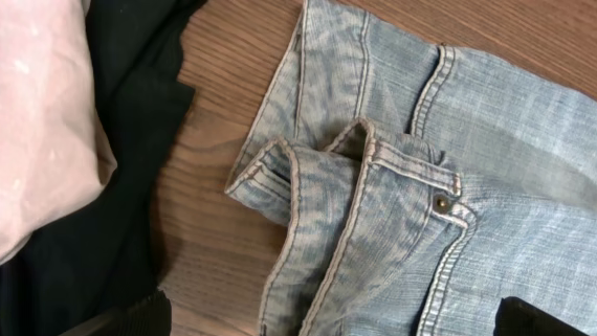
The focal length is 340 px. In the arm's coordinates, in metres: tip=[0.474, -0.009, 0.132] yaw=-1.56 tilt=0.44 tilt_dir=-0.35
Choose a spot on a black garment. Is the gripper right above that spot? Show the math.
Black garment: at (81, 271)
Where the gripper would land: (300, 230)
Error right in the picture ≈ -0.123 m
Error up in the picture ≈ -0.017 m
Picture right, in the arm's axes = (cos(yaw), sin(yaw)) = (cos(-1.56), sin(-1.56)) = (0.011, -1.000)
Picture up, in the arm's axes = (-sin(yaw), cos(yaw)) = (1.000, 0.011)
Move = error right × picture right + error up × picture up = -0.123 × (0.011, -1.000) + (-0.017) × (1.000, 0.011) = (-0.018, 0.123) m
Target = tip + move = (0.474, -0.009) + (-0.018, 0.123) = (0.456, 0.114) m
Length of the move = √((-0.018)² + 0.123²) = 0.124 m
Lined up (within 0.02 m)? 0.124 ≥ 0.02, so no
